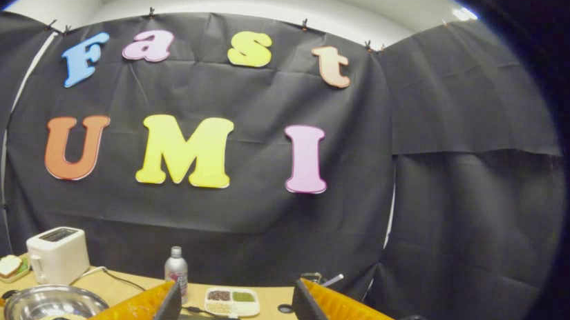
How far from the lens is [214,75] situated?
907mm

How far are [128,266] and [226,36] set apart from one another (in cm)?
133.4

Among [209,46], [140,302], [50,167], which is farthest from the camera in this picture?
[209,46]

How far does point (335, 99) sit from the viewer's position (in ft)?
3.348

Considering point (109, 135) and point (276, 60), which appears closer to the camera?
point (109, 135)

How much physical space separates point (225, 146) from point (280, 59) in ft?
1.914

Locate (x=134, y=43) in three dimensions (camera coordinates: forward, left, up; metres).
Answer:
(0.830, 0.717, 0.777)

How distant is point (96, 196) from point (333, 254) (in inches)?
40.93

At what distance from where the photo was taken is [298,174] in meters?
0.886

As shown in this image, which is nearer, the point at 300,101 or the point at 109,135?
the point at 109,135

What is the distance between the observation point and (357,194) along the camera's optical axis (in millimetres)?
935

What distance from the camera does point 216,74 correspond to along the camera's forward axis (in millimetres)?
910

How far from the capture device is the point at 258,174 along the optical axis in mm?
858

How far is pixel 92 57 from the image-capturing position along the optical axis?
0.727 m

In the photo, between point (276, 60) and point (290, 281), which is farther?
point (276, 60)

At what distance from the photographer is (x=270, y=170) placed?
872mm

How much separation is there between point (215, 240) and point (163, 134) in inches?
20.60

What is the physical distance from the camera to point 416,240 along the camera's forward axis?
0.746 metres

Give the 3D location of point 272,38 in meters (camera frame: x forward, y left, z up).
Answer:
(1.042, 0.018, 0.760)

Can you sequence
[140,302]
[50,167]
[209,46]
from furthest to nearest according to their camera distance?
[209,46]
[50,167]
[140,302]

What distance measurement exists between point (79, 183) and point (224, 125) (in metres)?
0.689

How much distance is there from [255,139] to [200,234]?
47.4 cm

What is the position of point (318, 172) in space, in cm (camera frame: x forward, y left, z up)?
(91.0, -14.0, -5.6)
